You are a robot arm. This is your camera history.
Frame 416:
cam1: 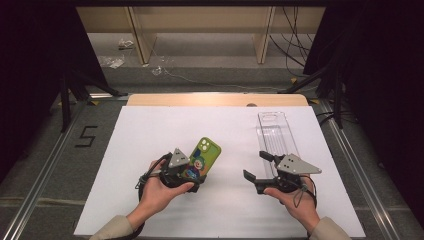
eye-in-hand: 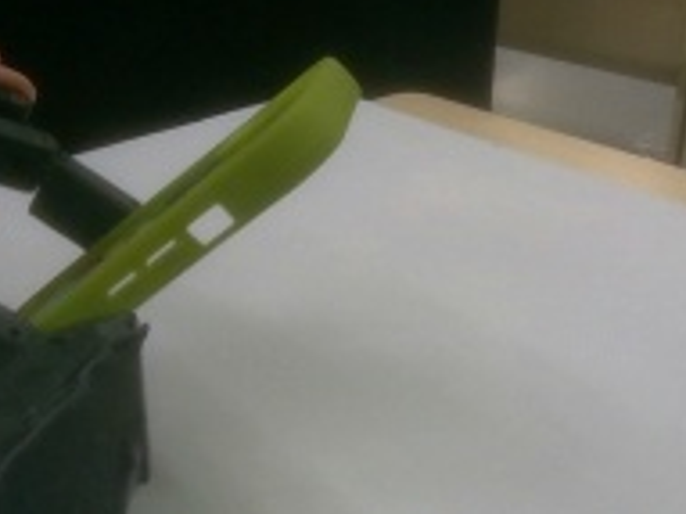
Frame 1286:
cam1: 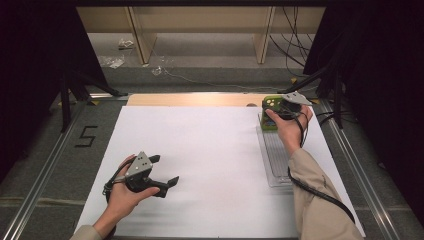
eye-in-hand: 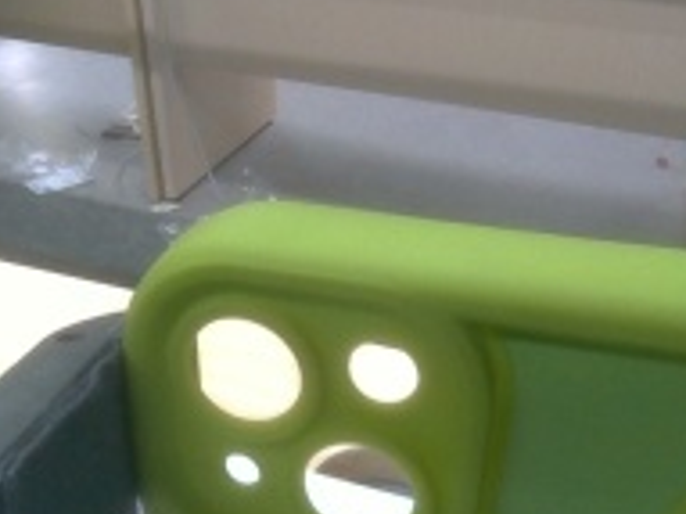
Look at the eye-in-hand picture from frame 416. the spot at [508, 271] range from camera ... 15.3 in.
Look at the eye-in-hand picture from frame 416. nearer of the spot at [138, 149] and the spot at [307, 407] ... The spot at [307, 407].
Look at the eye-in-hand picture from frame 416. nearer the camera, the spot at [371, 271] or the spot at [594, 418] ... The spot at [594, 418].
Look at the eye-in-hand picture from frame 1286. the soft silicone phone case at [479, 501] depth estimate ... 3.2 in.
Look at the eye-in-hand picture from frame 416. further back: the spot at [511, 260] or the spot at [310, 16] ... The spot at [310, 16].
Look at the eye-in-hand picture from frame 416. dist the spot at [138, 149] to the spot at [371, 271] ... 9.6 in.
